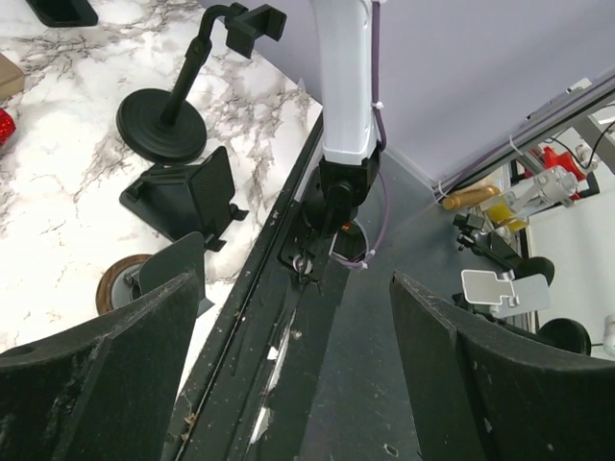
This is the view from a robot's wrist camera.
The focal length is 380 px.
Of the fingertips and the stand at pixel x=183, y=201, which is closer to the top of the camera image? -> the stand at pixel x=183, y=201
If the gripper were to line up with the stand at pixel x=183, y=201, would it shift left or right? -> left
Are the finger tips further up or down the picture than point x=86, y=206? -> down
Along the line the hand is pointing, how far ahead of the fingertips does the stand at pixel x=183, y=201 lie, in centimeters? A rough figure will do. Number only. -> 19
